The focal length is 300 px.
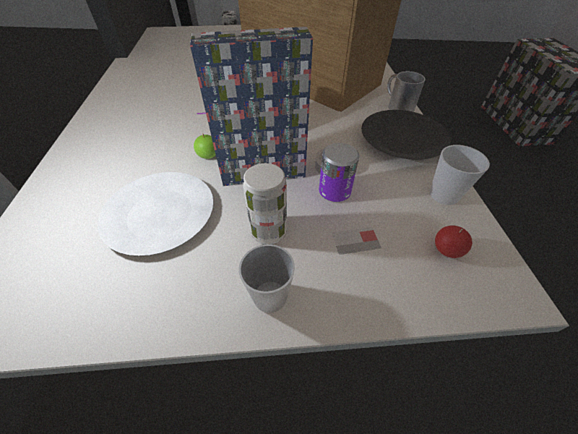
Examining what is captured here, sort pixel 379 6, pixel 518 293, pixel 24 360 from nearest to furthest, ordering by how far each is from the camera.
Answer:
1. pixel 24 360
2. pixel 518 293
3. pixel 379 6

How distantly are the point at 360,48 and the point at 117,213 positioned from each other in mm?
737

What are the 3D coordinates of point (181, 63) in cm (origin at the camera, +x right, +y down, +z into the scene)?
(-40.9, -58.6, 112.7)

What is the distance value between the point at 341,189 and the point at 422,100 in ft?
7.409

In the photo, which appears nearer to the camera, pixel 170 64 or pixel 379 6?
pixel 379 6

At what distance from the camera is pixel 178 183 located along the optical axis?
68.0cm

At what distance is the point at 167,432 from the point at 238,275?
845 mm

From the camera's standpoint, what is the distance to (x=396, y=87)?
33.54 inches

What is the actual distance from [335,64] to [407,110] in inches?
9.92

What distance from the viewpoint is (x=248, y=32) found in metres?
0.492

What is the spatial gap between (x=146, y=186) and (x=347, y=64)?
1.980 ft

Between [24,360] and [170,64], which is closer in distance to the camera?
[24,360]

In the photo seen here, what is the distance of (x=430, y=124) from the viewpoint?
32.46 inches

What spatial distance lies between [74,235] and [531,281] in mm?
876

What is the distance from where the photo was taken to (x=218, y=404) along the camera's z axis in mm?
1059

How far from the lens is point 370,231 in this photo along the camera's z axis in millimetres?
603

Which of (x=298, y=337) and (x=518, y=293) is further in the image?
(x=518, y=293)

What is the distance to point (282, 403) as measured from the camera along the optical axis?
41.78 inches

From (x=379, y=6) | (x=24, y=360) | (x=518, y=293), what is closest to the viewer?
(x=24, y=360)

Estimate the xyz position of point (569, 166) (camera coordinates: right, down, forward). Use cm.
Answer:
(180.6, -32.3, 190.1)

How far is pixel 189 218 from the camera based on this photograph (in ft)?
2.037

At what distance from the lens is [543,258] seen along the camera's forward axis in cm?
145.3

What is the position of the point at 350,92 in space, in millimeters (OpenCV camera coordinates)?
(184, -372, 882)
